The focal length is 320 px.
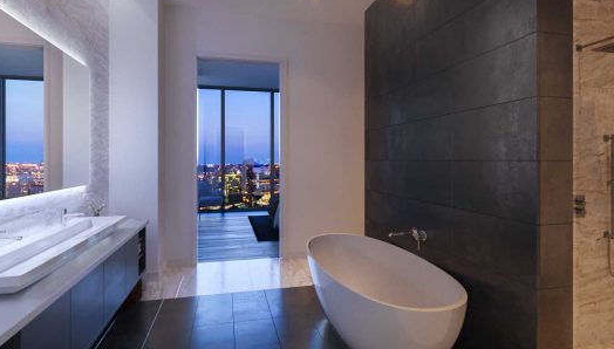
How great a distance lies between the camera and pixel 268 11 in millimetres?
3765

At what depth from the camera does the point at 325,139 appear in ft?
13.6

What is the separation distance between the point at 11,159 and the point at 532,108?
9.57 ft

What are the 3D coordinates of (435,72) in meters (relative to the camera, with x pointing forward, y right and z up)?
(2.25, 0.91, 0.73)

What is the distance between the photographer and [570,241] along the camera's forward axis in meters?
1.56

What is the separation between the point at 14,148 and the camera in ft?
6.37

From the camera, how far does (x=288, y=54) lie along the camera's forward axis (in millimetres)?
4001

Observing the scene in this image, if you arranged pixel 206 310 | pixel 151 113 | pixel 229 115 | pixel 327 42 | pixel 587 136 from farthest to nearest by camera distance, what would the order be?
pixel 229 115 → pixel 327 42 → pixel 151 113 → pixel 206 310 → pixel 587 136

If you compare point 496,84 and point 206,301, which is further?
point 206,301

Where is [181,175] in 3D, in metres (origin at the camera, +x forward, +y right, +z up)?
(3.70, -1.48, 0.00)

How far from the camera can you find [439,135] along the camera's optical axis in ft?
7.22

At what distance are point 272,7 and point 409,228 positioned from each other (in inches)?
115

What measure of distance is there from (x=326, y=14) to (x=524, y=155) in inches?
122

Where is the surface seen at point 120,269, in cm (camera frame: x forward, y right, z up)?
(224, -133, -68)

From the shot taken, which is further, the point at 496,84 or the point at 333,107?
the point at 333,107

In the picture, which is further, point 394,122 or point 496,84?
point 394,122

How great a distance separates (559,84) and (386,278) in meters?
1.76

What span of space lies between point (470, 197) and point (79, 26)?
3310 millimetres

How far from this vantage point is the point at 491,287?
1787 mm

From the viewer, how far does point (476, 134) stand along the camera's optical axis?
6.13ft

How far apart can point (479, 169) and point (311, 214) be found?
8.28ft

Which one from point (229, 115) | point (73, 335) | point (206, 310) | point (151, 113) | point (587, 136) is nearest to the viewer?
point (73, 335)

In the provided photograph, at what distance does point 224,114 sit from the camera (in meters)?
6.76
